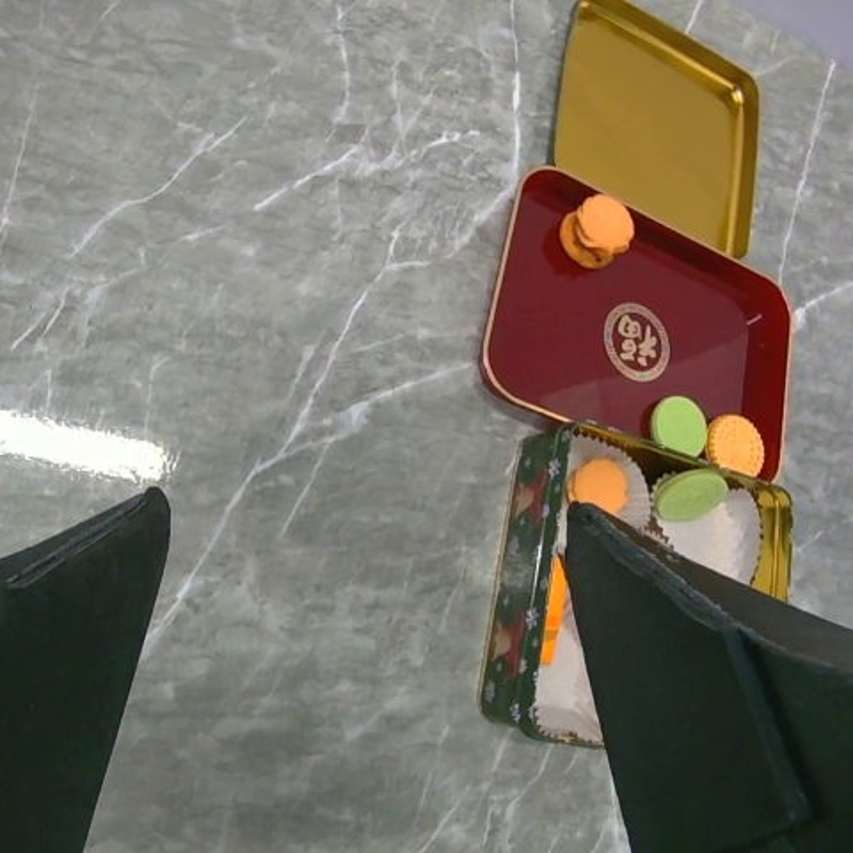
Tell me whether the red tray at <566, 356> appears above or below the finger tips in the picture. Above.
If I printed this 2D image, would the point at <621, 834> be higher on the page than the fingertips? No.
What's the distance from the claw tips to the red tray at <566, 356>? 33.2 cm.
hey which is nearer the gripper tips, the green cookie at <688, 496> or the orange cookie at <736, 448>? The green cookie.
